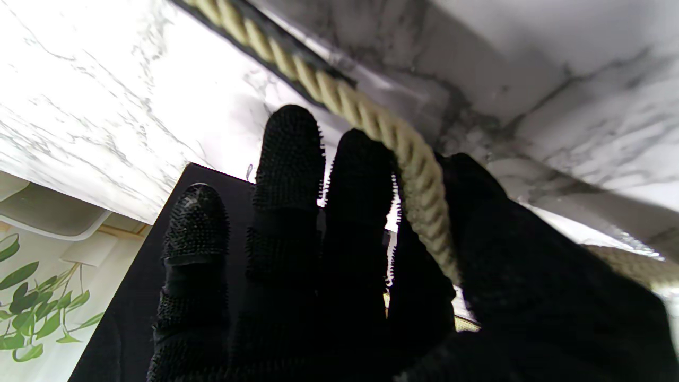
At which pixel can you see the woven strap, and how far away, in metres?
[419,181], 0.082 metres

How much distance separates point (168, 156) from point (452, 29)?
187 millimetres

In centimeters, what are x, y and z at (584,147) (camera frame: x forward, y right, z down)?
(9.0, 7.9, -1.5)

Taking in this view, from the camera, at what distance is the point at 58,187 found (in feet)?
1.33

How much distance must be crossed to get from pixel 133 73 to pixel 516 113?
0.15 meters

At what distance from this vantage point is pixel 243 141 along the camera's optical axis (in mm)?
149

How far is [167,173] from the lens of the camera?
22.6cm

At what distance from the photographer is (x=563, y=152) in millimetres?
94

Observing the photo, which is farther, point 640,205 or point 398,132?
point 640,205

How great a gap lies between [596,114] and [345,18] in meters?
0.07

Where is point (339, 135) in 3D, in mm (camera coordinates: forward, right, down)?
(121, 3, -25)

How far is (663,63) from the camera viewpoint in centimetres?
6.3

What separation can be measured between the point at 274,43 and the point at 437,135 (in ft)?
0.20

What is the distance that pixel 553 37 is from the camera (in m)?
0.07

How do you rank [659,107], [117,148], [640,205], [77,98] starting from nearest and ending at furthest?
1. [659,107]
2. [640,205]
3. [77,98]
4. [117,148]

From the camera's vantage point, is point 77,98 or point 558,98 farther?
point 77,98

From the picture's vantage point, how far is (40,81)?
0.501 ft

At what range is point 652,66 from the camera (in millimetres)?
64
